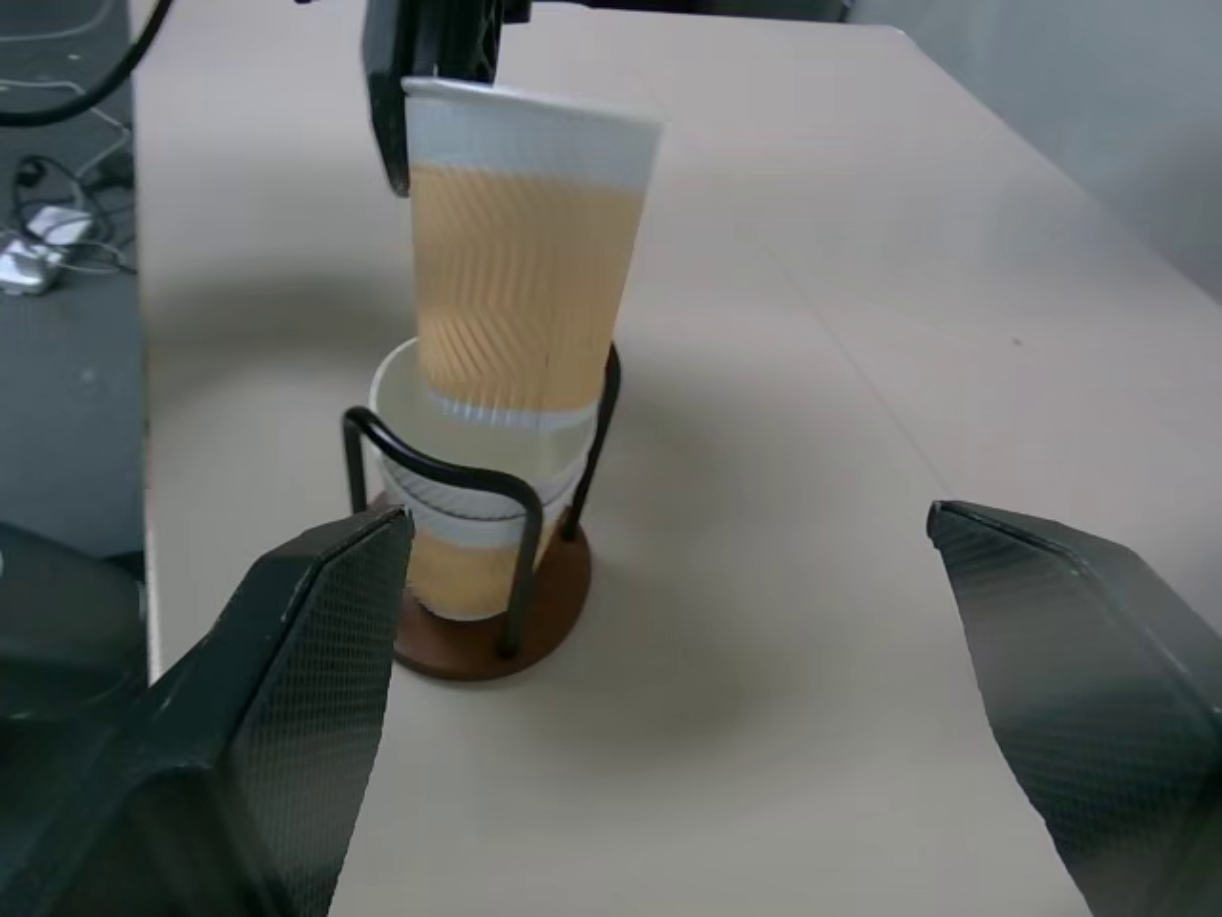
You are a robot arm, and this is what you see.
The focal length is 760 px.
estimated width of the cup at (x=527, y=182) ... 5.5 centimetres
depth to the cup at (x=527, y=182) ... 17.4 centimetres
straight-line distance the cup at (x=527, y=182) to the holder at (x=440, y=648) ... 18.6 centimetres
